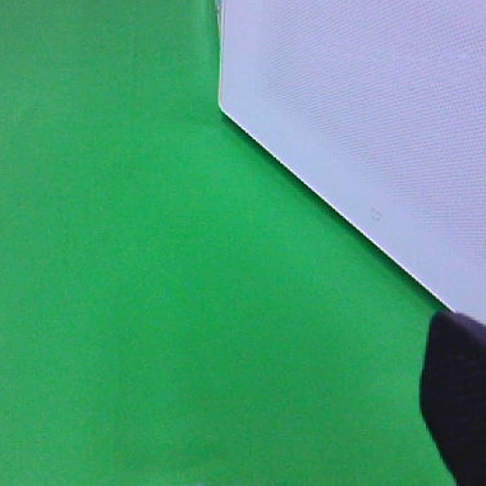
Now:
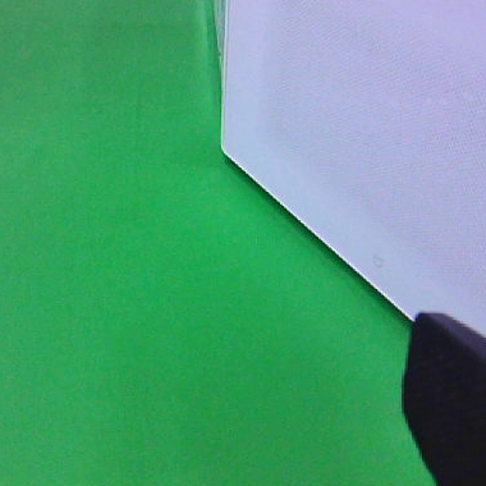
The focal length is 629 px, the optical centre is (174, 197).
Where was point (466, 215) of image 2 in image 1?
[468, 164]
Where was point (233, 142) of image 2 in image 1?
[231, 100]
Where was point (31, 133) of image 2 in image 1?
[24, 91]
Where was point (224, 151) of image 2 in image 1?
[222, 109]
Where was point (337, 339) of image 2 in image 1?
[334, 294]
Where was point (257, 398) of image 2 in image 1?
[254, 352]
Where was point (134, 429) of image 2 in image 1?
[131, 382]
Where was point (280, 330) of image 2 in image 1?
[278, 286]
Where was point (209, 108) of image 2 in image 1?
[206, 66]
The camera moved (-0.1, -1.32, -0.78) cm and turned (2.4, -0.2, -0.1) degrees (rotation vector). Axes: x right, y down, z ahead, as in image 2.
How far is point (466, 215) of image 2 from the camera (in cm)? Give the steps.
Same point in image 1: (468, 164)
Lens distortion: small
With the camera's turn undone = (468, 164) rotated by (-2.4, 0.2, 0.1) degrees = (470, 191)
Parallax in y = 191 − 215 = -24 px
Pixels from centre = 191 − 197 = -6 px
Depth = (focal length × move down − pixels from centre × move ahead) ÷ parallax = (629 × (-1.32) − (-6) × (-0.78)) ÷ (-24) = (-830.28 − 4.68) ÷ (-24) = -834.96 ÷ (-24) = 34.8 cm
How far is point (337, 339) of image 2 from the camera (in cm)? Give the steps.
Same point in image 1: (334, 294)
Lens distortion: small
With the camera's turn undone = (334, 294) rotated by (-2.4, 0.2, 0.1) degrees = (337, 322)
Parallax in y = 322 − 339 = -17 px
Pixels from centre = 322 − 197 = 125 px
Depth = (focal length × move down − pixels from centre × move ahead) ÷ parallax = (629 × (-1.32) − 125 × (-0.78)) ÷ (-17) = (-830.28 − (-97.5)) ÷ (-17) = -732.78 ÷ (-17) = 43.1 cm
